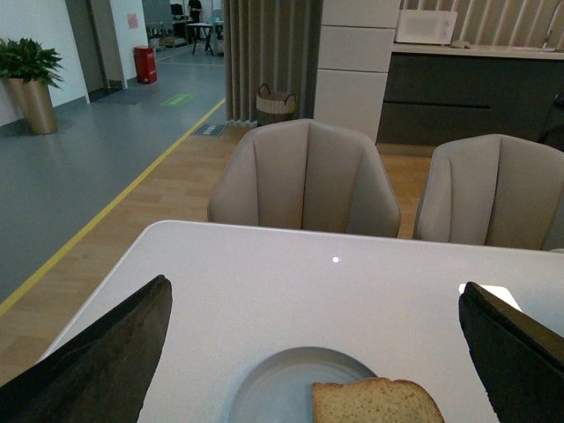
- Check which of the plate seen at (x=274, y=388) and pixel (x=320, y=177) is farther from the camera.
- Pixel (x=320, y=177) is the farther one.
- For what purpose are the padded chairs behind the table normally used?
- Sitting on
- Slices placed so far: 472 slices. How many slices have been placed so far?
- A total of 472 slices have been placed so far.
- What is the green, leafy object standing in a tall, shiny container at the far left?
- A potted plant
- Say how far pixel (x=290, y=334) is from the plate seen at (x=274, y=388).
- 0.104 m
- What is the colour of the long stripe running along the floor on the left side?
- The long stripe on the floor is yellow.
